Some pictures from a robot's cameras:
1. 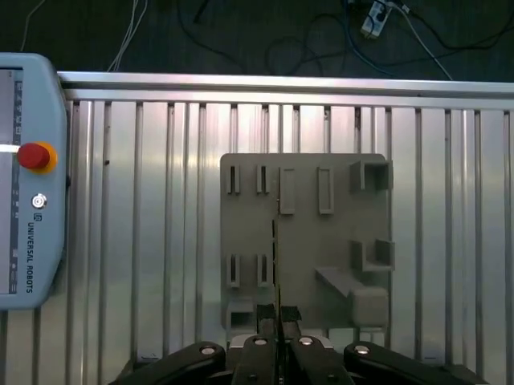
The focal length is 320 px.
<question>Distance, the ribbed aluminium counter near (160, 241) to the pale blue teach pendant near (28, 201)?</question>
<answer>15.3 cm</answer>
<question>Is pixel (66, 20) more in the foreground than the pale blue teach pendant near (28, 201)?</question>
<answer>no</answer>
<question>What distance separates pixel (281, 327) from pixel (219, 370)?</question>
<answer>4.1 cm</answer>
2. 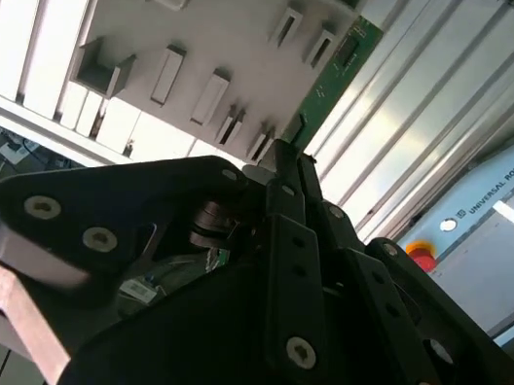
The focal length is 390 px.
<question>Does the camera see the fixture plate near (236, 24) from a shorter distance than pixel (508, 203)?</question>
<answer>yes</answer>
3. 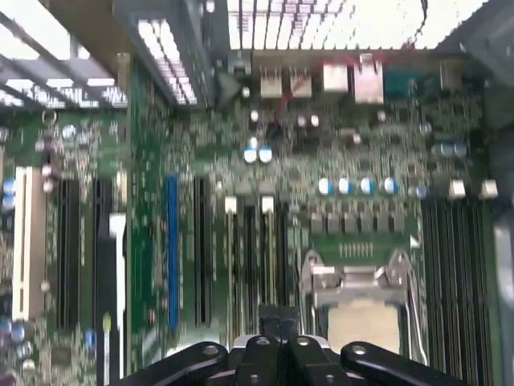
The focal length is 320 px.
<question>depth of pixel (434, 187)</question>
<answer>19.9 cm</answer>
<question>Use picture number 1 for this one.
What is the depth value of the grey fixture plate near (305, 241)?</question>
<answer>39.2 cm</answer>
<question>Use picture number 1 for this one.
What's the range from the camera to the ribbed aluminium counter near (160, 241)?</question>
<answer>39.4 cm</answer>
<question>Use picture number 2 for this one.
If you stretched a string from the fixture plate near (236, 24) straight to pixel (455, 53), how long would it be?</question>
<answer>20.4 cm</answer>
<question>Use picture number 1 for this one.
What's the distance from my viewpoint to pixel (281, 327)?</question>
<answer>13.6 cm</answer>
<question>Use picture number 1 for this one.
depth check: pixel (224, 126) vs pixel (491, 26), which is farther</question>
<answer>pixel (491, 26)</answer>
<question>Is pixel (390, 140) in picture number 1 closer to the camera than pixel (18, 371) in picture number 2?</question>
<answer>yes</answer>
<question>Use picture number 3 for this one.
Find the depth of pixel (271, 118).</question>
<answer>20.3 cm</answer>
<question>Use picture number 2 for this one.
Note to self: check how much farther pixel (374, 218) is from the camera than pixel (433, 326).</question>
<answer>35.5 cm</answer>
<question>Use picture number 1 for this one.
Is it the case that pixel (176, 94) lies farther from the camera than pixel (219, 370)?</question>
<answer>yes</answer>
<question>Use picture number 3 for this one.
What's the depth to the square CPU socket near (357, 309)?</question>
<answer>19.1 cm</answer>
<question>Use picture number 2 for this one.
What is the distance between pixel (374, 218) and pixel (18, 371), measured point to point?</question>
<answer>162.9 cm</answer>
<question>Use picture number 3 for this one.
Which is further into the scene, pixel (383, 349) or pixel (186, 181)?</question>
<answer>pixel (186, 181)</answer>
